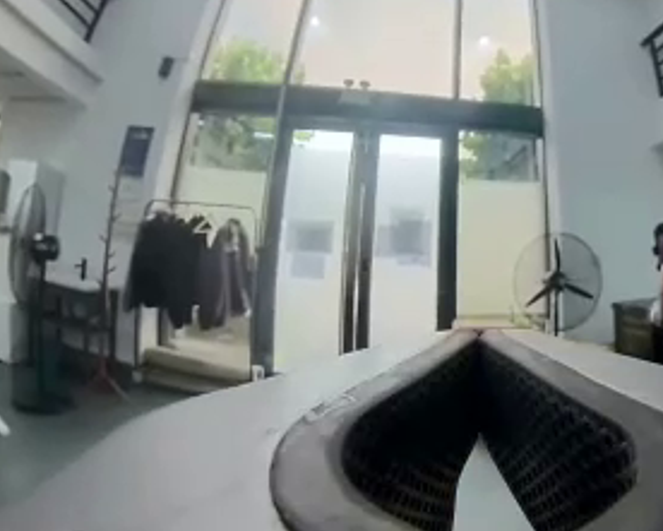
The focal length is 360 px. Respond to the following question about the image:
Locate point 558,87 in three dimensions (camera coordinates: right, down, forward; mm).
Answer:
(2091, -1640, 2689)

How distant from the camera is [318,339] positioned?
3.284 metres

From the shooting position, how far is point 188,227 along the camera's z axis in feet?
9.439

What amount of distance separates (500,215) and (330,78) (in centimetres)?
207.7

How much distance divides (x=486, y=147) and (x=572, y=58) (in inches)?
53.49

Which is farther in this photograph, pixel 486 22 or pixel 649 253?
pixel 486 22

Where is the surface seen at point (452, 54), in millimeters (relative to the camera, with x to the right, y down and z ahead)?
(1099, -2072, 3049)

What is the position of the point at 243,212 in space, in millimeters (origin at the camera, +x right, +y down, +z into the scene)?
(-709, -401, 3065)

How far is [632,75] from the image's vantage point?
249.1 cm

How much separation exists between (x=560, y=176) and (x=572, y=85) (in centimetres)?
99.8

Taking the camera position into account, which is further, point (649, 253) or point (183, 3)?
point (183, 3)

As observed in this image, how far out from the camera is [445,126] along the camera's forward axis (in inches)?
120.83

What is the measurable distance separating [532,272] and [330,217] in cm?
176.9

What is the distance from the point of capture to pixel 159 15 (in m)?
3.157

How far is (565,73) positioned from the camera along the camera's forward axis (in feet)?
8.740

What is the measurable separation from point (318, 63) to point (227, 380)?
2846mm

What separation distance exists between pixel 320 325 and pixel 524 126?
2.622 metres

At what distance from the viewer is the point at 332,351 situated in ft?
10.710

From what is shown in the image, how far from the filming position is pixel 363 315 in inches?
126.43

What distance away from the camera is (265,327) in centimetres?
333.0
